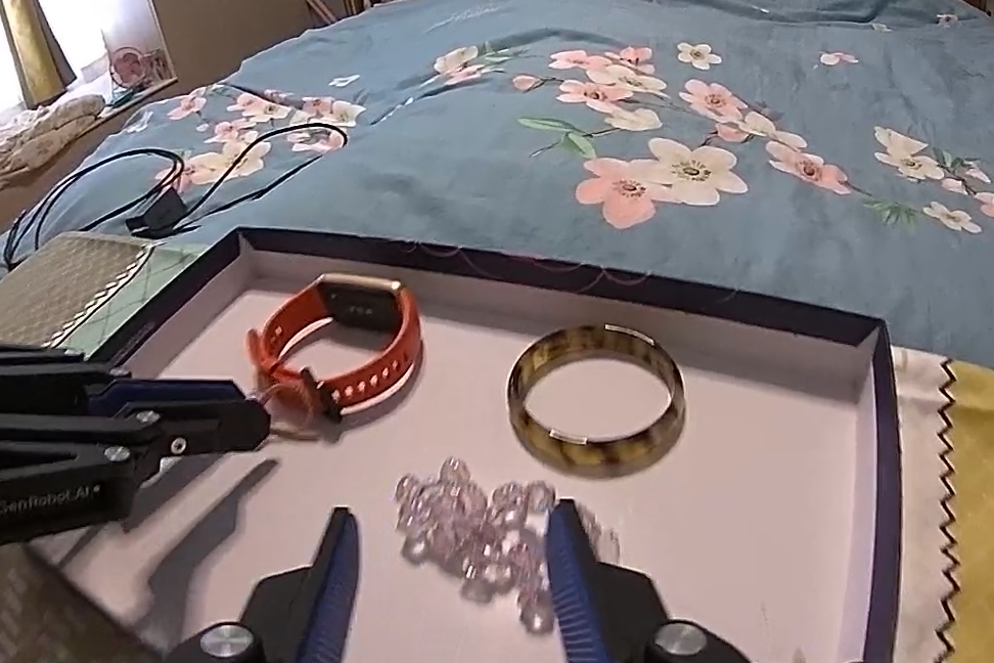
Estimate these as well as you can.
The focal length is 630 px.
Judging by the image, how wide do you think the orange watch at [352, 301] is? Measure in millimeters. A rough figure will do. Looks like 63 mm.
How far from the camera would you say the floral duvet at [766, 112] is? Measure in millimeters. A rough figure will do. Maybe 603 mm.
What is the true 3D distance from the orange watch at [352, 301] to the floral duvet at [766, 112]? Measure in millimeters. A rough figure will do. 587 mm or so.
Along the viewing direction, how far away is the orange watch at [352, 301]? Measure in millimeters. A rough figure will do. About 262 mm from the camera.
